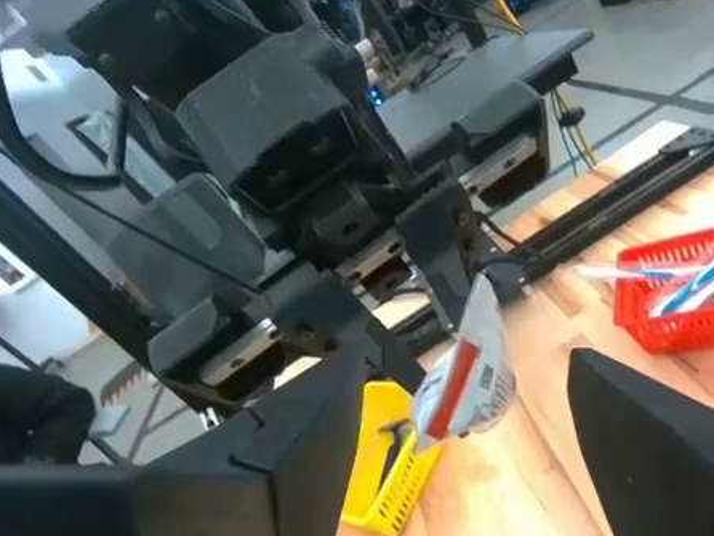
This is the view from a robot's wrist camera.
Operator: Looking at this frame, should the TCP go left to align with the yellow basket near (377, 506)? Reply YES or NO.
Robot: YES.
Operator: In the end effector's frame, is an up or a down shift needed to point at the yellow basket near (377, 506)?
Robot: Down.
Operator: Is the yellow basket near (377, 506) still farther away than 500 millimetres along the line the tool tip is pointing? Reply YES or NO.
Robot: NO.
